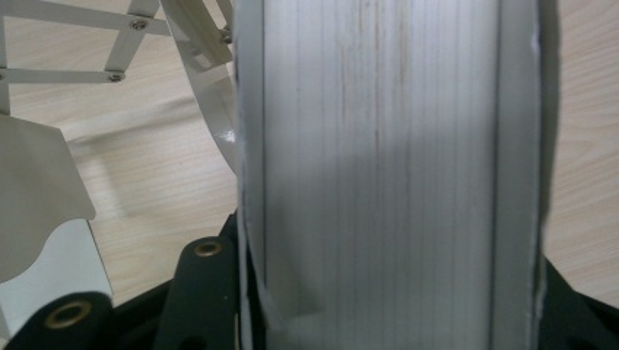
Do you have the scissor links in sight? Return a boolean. True
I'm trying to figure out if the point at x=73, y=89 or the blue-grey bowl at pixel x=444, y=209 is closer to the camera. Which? The camera can't see the blue-grey bowl from here.
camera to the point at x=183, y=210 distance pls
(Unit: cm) 26.6 cm
